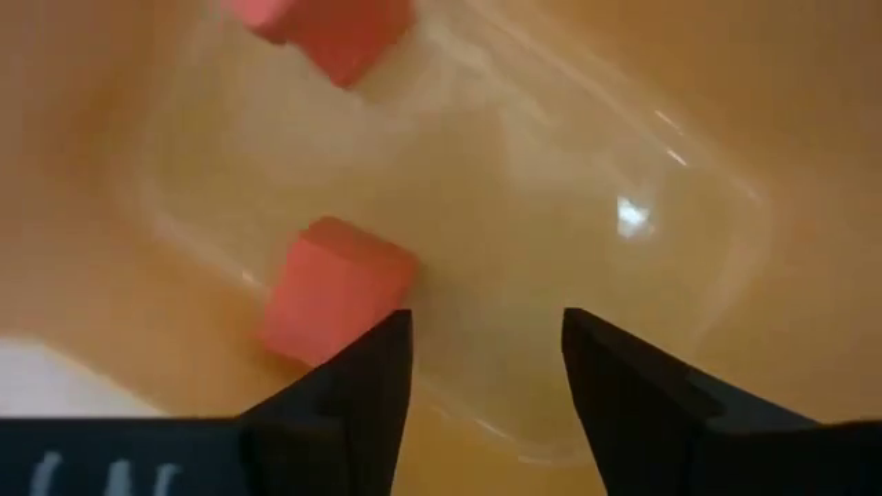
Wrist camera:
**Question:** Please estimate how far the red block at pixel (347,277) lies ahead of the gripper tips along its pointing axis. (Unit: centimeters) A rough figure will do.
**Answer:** 1 cm.

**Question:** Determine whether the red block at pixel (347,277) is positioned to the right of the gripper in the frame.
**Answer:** No.

